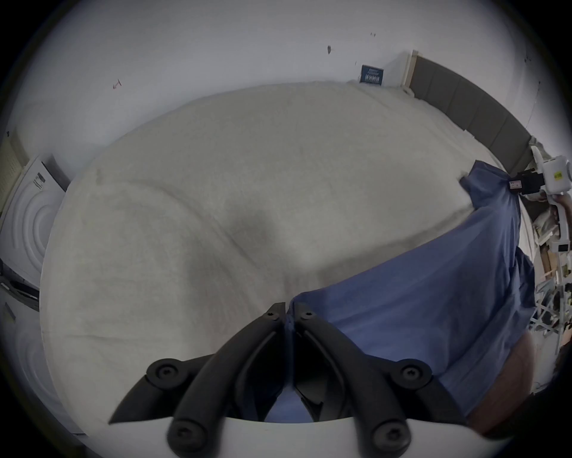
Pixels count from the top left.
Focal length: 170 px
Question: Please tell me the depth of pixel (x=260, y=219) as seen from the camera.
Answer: 197 mm.

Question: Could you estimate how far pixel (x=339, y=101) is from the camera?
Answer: 413 mm.

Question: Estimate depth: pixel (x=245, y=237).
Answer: 186 mm.

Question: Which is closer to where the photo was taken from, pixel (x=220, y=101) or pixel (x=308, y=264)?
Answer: Pixel (x=308, y=264).

